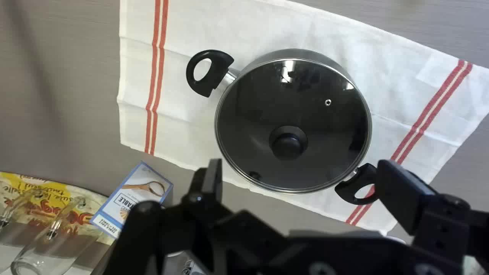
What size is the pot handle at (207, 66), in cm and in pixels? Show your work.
True size ~ 7.6 cm
Endpoints: (192, 89), (218, 50)
Size in the image = sqrt((218 - 192)**2 + (89 - 50)**2) = 47 px
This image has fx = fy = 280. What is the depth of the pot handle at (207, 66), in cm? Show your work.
Depth = focal length * true size / size in the image = 280 * 7.6 / 47 = 45.3 cm
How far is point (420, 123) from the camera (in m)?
0.51
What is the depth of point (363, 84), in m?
0.50
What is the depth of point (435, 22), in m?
0.43
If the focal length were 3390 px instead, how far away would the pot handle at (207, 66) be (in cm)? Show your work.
Depth = focal length * true size / size in the image = 3390 * 7.6 / 47 = 548.2 cm
